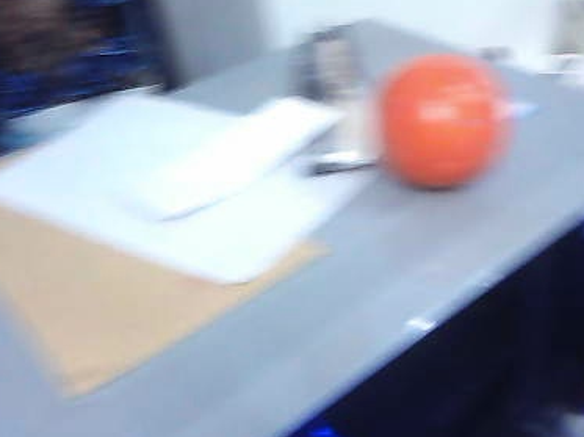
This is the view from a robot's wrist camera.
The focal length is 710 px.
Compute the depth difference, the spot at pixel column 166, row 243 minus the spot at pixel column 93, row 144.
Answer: My estimate is -3.8 in.
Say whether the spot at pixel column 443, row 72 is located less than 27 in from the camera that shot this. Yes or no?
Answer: yes
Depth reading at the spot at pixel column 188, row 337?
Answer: Somewhere near 13.4 in.
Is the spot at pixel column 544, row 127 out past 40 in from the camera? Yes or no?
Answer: no
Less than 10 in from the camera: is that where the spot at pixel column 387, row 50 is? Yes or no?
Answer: no
